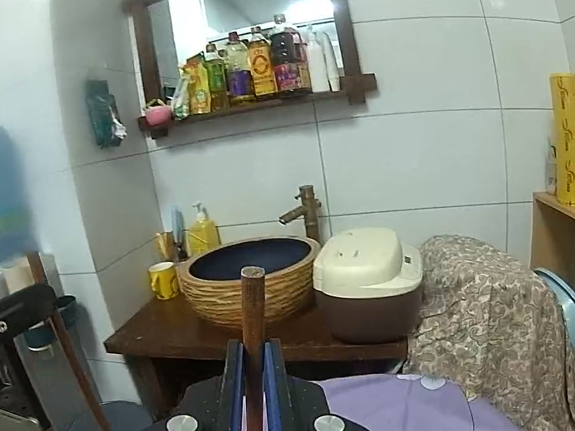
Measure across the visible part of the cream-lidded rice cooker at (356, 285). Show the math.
Actual size ≈ 22.0 cm
Edges: (313, 285), (420, 285)
Size in pixels = 420 − 313 = 107 px
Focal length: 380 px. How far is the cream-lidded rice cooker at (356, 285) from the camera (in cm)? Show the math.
Distance from the camera = focal length × actual size ÷ size in pixels = 380 × 22.0 ÷ 107 = 78.1 cm
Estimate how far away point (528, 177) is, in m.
0.960
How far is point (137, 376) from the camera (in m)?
1.112
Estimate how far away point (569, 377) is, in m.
0.651
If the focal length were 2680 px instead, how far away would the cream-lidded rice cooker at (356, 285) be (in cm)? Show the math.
Distance from the camera = focal length × actual size ÷ size in pixels = 2680 × 22.0 ÷ 107 = 551.0 cm
